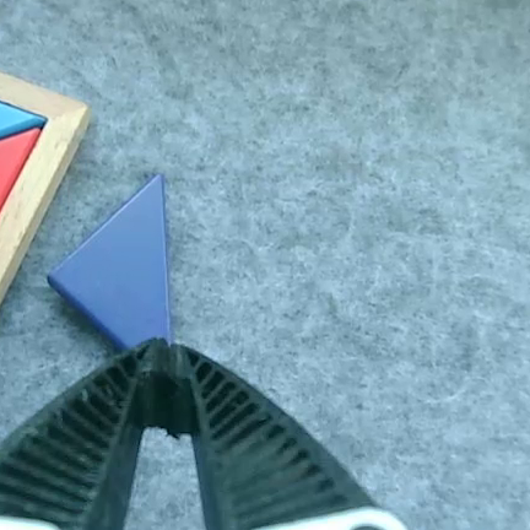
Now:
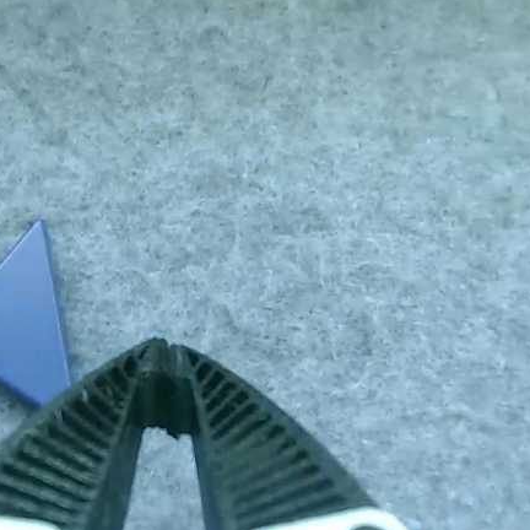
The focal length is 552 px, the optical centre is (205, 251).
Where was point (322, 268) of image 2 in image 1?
[434, 273]
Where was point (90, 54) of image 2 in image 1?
[225, 10]
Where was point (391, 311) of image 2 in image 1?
[498, 329]
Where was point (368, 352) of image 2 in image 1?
[467, 367]
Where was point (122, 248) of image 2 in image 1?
[233, 216]
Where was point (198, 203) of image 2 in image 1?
[315, 183]
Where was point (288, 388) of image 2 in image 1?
[381, 388]
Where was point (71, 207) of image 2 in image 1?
[188, 166]
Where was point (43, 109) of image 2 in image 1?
[172, 60]
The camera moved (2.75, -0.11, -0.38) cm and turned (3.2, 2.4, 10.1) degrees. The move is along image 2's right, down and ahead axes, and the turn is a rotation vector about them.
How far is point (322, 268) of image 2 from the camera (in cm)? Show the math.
Match in image 1: (434, 273)
Lens distortion: small
With the camera's turn undone = (434, 273) rotated by (-3.2, -2.4, -10.1) degrees = (411, 265)
Disparity in x = 411 - 322 = 89 px
Pixels from centre = 411 - 205 = 206 px
Depth = (focal length · move right - pixels from centre · move ahead) / disparity = (552 · 2.75 - 206 · (-0.38)) / 89 = (1518 - (-78.28)) / 89 = 1596.28 / 89 = 17.9 cm
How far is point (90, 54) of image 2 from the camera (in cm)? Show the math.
Match in image 1: (225, 10)
Lens distortion: small
With the camera's turn undone = (225, 10) rotated by (-3.2, -2.4, -10.1) degrees = (163, 48)
Disparity in x = 163 - 90 = 73 px
Pixels from centre = 163 - 205 = -42 px
Depth = (focal length · move right - pixels from centre · move ahead) / disparity = (552 · 2.75 - (-42) · (-0.38)) / 73 = (1518 - 15.96) / 73 = 1502.04 / 73 = 20.6 cm
